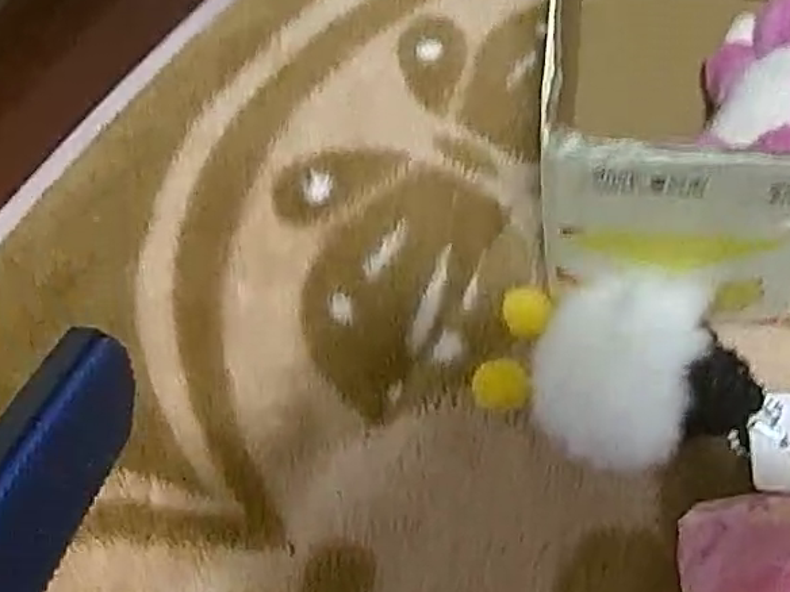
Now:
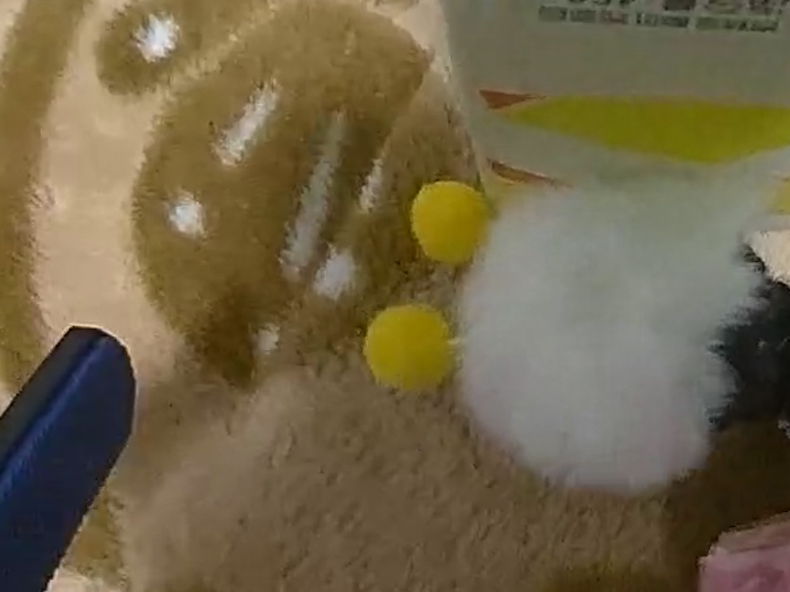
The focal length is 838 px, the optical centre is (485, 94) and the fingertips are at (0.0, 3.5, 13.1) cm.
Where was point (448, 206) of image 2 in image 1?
[525, 302]
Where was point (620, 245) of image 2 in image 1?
[630, 325]
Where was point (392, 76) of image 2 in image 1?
[484, 223]
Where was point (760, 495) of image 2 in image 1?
[717, 480]
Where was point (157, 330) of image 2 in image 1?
[317, 382]
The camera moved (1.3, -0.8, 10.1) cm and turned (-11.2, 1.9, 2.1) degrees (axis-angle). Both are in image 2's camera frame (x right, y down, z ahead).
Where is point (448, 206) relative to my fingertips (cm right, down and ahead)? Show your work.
In image 1: (525, 302)
Lens distortion: too large to triangulate
Estimated depth: about 15.9 cm
Right of the camera = (x - centre x) * depth / focal length = (448 - 485) * 15.9 / 838 = -0.7 cm
Down from the camera = (y - centre y) * depth / focal length = (206 - 94) * 15.9 / 838 = 2.1 cm
From the fingertips = (right, down, depth) - fingertips = (-0.7, 2.1, 15.9) - (0.0, 3.5, 13.1) = (-0.7, -1.4, 2.8) cm
Between the fingers? no
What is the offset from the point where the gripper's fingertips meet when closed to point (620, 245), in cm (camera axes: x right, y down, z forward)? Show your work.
In image 1: (630, 325)
Lens distortion: too large to triangulate
Estimated depth: about 12.5 cm
Right of the camera = (x - centre x) * depth / focal length = (620 - 485) * 12.5 / 838 = 2.0 cm
Down from the camera = (y - centre y) * depth / focal length = (245 - 94) * 12.5 / 838 = 2.3 cm
From the fingertips = (right, down, depth) - fingertips = (2.0, 2.3, 12.5) - (0.0, 3.5, 13.1) = (2.0, -1.2, -0.6) cm
Between the fingers? maybe
